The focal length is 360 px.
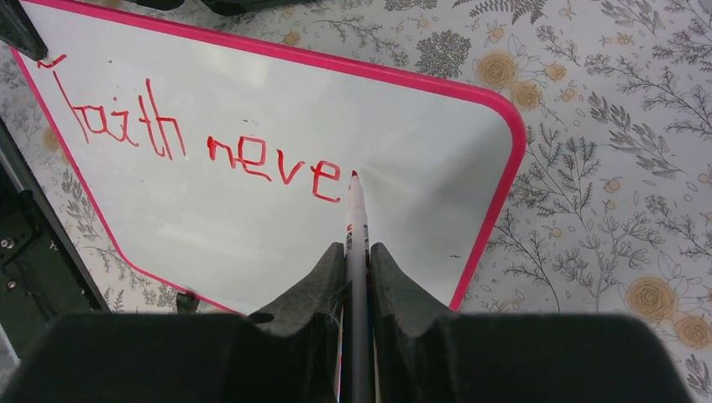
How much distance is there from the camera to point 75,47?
23.4 cm

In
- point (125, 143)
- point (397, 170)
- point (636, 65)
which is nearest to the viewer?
point (397, 170)

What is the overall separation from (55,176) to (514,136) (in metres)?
0.58

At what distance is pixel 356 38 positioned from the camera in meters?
0.42

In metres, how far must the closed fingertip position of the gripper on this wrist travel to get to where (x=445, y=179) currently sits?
0.07

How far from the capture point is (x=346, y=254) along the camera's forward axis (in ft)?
0.46

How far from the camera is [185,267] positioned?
35.8 cm

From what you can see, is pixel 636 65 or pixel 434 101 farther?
pixel 636 65

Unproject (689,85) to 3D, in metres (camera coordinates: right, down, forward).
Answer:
(0.314, -0.115, 0.342)

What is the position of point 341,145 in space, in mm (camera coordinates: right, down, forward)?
(-10, -33, 199)

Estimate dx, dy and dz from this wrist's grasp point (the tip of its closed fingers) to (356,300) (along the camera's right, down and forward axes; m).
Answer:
(0.000, 0.011, -0.037)

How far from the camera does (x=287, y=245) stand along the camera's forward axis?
270mm

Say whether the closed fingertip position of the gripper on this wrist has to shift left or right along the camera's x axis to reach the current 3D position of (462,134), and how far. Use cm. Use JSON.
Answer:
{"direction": "right", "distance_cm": 4.8}

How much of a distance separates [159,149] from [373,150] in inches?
6.59

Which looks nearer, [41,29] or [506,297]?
[41,29]

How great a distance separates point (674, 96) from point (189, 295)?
0.52m

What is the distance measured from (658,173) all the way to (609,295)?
0.12 metres

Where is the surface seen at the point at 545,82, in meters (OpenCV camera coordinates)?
(0.190, -0.126, 0.368)

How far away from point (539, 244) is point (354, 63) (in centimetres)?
27.4

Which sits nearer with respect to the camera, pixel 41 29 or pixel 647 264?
pixel 41 29

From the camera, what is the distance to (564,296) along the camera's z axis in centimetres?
34.0

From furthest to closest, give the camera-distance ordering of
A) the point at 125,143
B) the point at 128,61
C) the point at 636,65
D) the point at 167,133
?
1. the point at 636,65
2. the point at 125,143
3. the point at 167,133
4. the point at 128,61

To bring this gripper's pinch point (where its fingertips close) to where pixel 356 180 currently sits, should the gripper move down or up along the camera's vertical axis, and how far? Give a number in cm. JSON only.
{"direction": "up", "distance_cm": 3.1}

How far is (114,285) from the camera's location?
0.44 metres

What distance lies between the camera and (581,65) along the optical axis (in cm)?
36.3

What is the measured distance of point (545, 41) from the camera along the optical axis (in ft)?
1.23

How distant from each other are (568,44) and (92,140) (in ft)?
1.48
